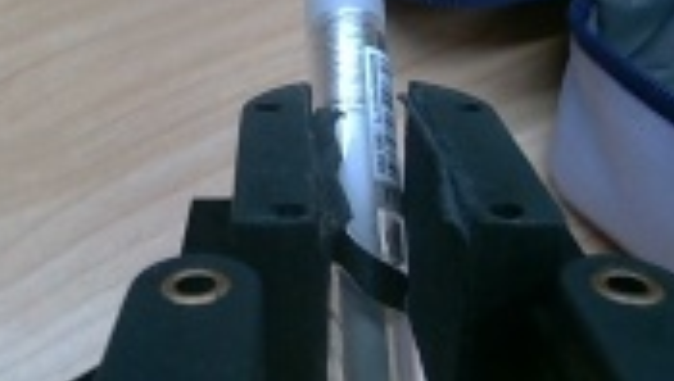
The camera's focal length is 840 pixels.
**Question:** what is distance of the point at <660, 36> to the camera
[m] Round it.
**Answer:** 0.23 m.

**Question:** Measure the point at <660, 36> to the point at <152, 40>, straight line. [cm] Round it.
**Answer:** Straight line: 14 cm.

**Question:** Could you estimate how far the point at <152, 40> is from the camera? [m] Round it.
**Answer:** Somewhere near 0.24 m.

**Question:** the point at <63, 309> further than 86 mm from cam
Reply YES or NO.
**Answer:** YES

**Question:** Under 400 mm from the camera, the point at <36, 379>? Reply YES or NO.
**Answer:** YES

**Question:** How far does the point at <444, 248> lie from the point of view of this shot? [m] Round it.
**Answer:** 0.08 m from the camera.

